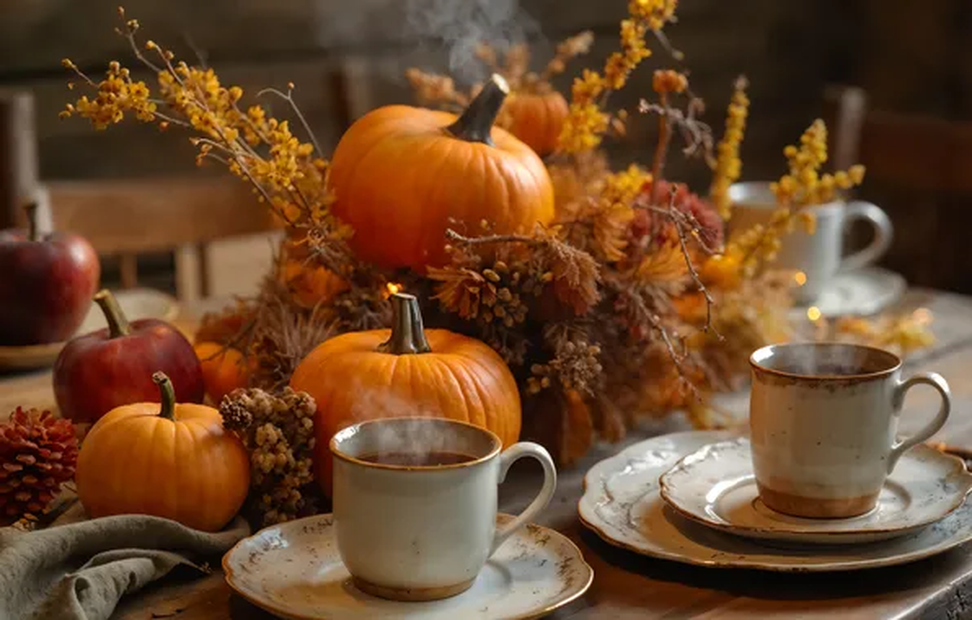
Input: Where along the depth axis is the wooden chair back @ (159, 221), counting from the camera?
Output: 70.4 in
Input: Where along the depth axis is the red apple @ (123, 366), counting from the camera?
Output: 47.7 in
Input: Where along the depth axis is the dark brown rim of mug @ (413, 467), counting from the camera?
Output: 39.8 in
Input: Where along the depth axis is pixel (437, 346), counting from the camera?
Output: 47.5 in
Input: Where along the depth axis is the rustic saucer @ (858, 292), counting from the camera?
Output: 66.0 in
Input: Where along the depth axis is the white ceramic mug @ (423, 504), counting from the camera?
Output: 40.0 in
